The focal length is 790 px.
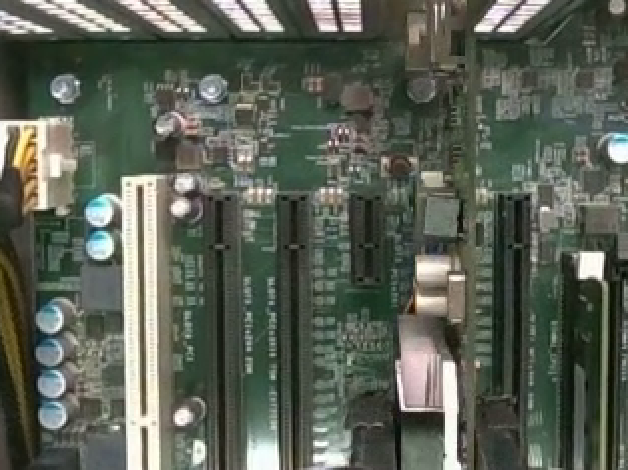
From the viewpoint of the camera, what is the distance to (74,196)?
0.757 ft

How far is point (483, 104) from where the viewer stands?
8.65 inches

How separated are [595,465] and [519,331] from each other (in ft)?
0.144

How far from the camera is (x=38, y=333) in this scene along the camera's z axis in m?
0.232

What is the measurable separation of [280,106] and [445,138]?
48mm

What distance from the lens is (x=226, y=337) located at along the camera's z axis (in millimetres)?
230

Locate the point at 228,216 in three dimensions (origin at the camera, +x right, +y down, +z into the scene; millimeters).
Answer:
(-24, -6, 224)

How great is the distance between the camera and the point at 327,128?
0.734 ft

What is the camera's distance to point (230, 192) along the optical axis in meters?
0.227

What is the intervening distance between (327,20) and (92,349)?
116 mm

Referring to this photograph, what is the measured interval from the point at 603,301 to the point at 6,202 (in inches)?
5.61

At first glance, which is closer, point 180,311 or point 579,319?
point 579,319

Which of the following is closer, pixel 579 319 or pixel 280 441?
pixel 579 319

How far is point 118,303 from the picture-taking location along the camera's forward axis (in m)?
0.228

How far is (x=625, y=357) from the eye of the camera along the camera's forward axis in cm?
22.1

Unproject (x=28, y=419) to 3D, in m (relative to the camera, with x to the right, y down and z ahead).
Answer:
(-0.081, 0.052, 0.234)
